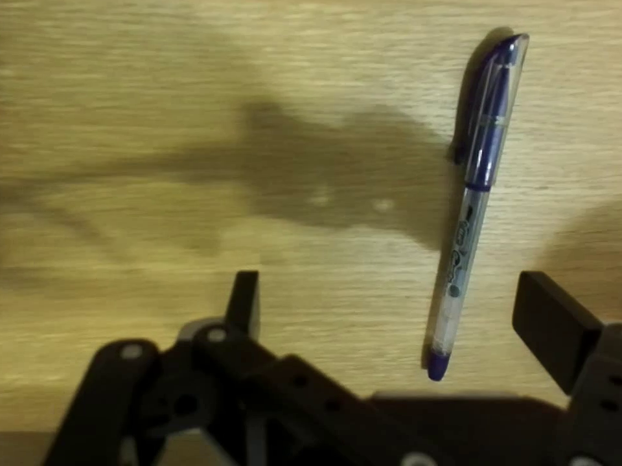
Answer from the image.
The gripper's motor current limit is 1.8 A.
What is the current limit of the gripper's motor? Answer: The gripper's motor current limit is 1.8 A.
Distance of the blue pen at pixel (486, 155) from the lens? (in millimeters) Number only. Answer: 174
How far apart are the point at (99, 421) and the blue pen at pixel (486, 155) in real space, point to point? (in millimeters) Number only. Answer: 149
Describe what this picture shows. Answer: A capped pen with a clear barrel and blue-purple ends lies on a wood-grain surface, with a black gripper at the bottom of the view and shadows across the surface.
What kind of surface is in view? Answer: It is a light brown surface with a wood grain.
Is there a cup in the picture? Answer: No, there is no cup in view.
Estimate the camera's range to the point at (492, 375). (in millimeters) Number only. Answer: 226
